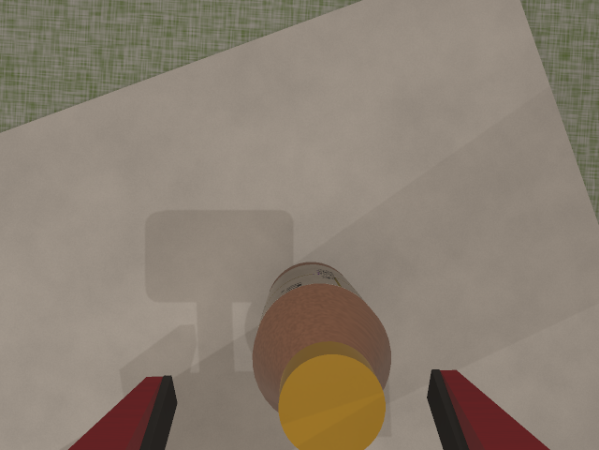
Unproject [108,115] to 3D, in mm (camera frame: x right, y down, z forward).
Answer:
(-111, -63, 265)

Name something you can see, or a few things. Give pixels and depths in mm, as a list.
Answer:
- bottle (324, 367): 127 mm

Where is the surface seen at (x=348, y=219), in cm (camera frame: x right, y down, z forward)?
(2.9, -0.3, 26.9)

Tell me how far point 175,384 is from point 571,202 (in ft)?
0.846

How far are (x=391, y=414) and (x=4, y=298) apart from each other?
238mm

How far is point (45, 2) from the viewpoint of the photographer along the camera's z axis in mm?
266

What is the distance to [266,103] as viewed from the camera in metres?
0.267

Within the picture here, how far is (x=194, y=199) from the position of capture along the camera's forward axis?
26.7 centimetres

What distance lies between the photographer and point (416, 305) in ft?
0.888

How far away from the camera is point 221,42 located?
268mm

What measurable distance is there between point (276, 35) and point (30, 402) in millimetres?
259

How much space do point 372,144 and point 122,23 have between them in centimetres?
16.2

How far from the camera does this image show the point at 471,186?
0.884 feet

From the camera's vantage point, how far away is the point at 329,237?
0.882ft

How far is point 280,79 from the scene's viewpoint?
26.6 centimetres
